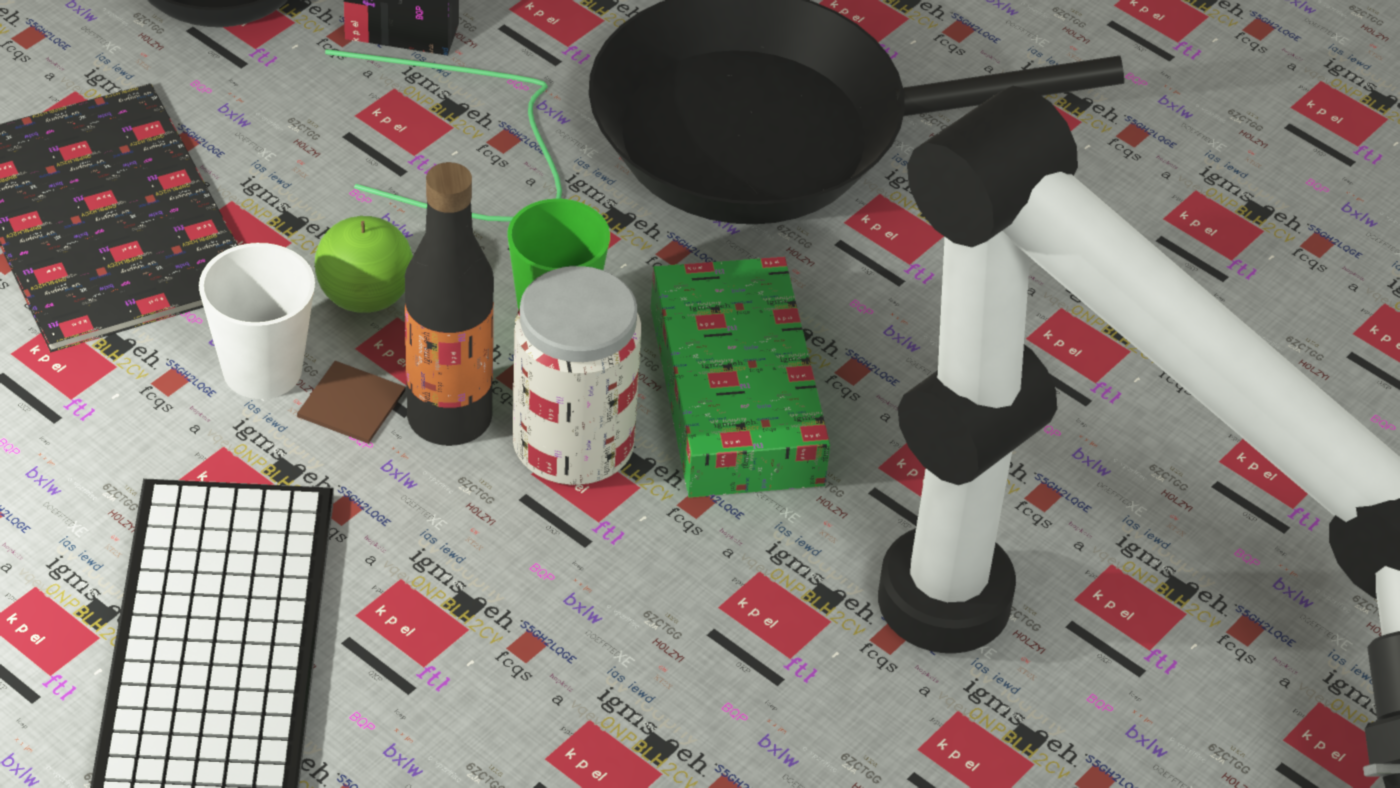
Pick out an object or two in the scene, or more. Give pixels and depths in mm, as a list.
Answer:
- jar (576, 375): 2226 mm
- book (105, 217): 2452 mm

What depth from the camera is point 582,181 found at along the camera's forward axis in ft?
8.261

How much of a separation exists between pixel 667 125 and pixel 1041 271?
1.020 ft

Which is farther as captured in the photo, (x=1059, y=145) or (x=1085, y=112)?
(x=1085, y=112)

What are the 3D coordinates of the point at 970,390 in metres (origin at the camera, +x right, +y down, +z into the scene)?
(0.168, -0.002, 2.070)

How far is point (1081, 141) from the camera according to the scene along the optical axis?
2.577 meters

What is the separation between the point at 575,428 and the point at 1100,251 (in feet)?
1.476

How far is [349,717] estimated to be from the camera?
85.50 inches

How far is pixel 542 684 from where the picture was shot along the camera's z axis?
7.212ft

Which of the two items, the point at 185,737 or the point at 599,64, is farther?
the point at 599,64

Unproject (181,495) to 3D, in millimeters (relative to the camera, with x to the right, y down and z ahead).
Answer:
(-352, 69, 2268)

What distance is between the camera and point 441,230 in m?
2.198

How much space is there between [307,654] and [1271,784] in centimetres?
63.4

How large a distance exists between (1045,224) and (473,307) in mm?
452

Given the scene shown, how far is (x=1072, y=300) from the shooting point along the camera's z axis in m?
2.461

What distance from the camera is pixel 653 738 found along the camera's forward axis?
85.57 inches

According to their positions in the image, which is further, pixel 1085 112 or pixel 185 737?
pixel 1085 112

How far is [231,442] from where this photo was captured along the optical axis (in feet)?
7.627
